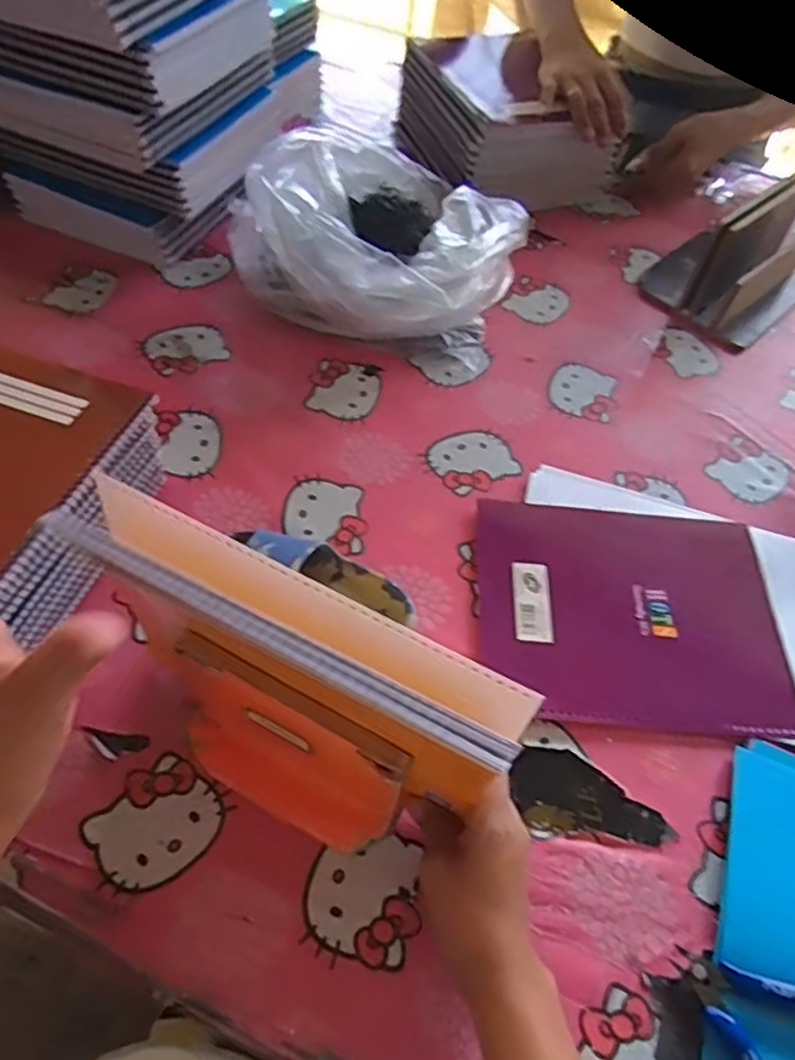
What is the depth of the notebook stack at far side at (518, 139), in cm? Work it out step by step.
Edge pixels: (397, 146), (615, 146)
Physical size ~ 29.5 cm
Apparent size = 615 - 397 = 218 px
Focal length ~ 690 px
Depth = focal length * physical size / apparent size = 690 * 29.5 / 218 = 93.4 cm
